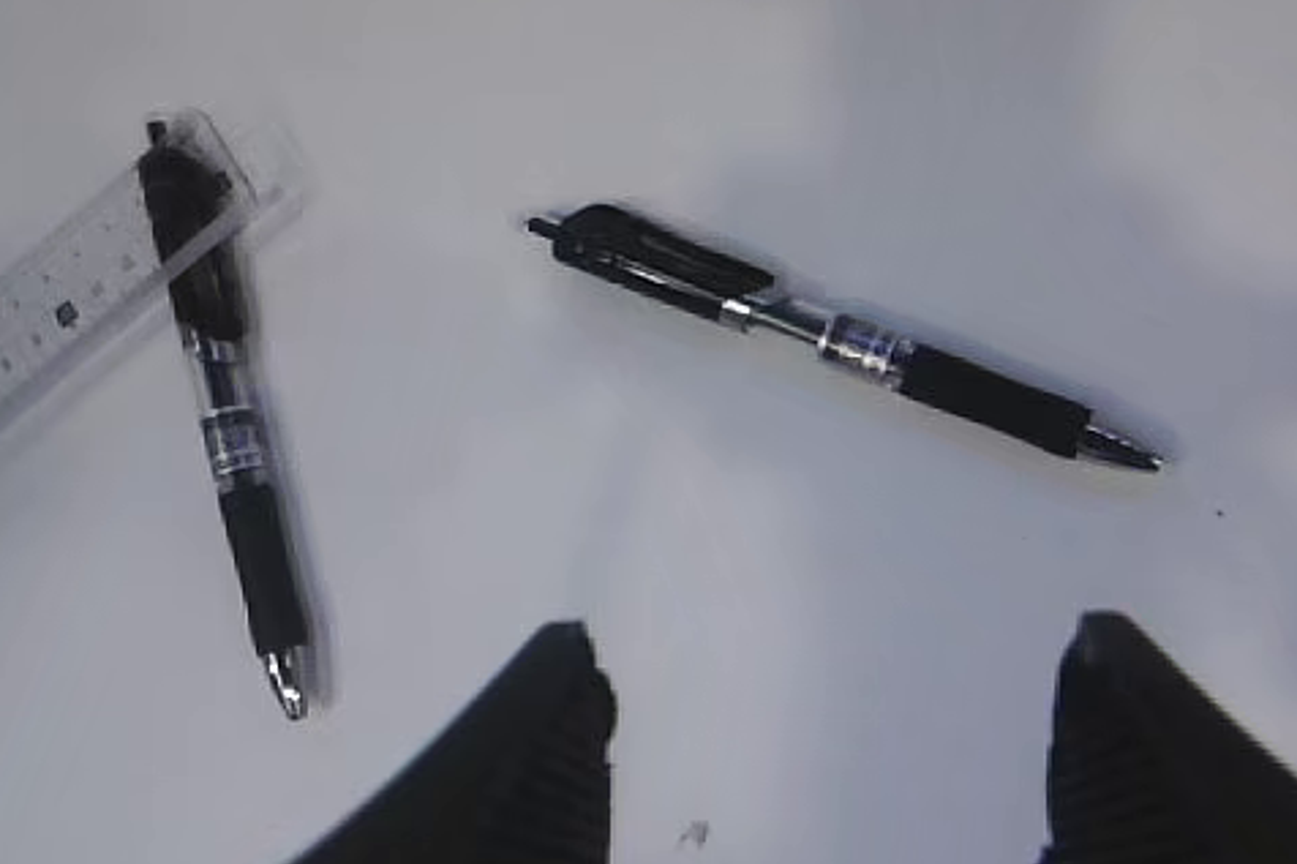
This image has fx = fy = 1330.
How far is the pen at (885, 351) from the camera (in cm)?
29.6
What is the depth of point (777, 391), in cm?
29.0
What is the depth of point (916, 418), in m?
0.283
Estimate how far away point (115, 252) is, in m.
0.326
